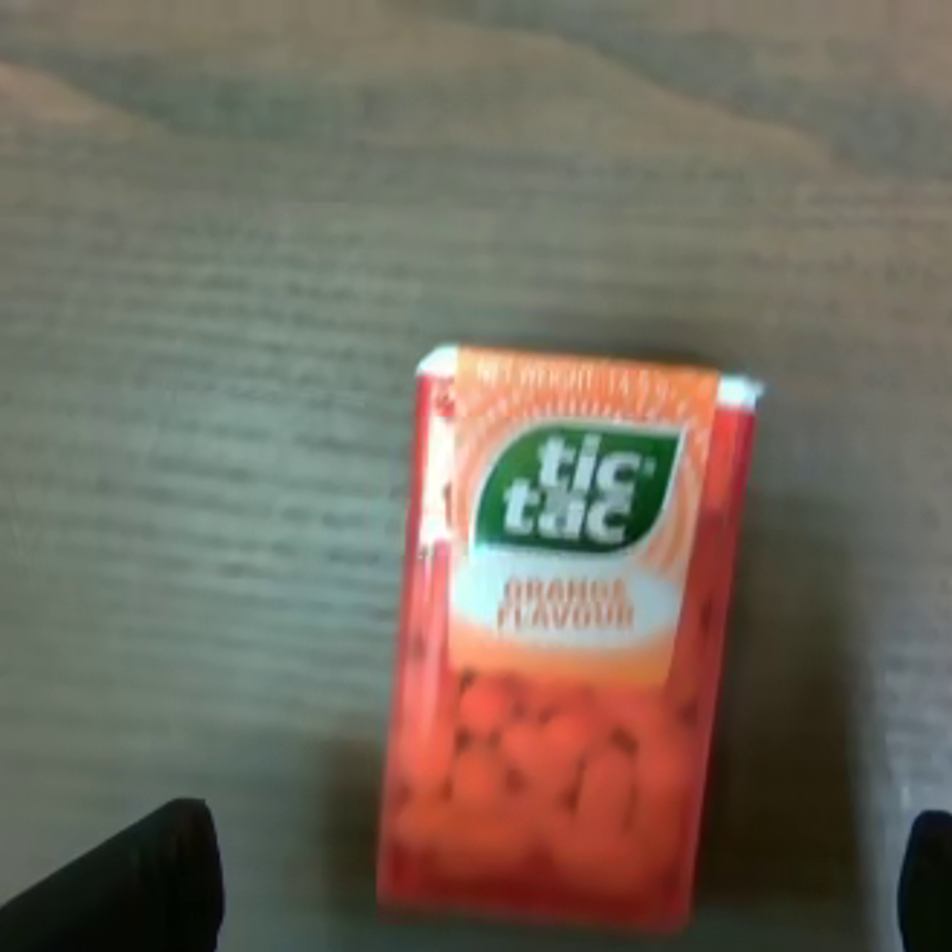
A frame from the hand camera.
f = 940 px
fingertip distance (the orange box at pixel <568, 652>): 0.023m
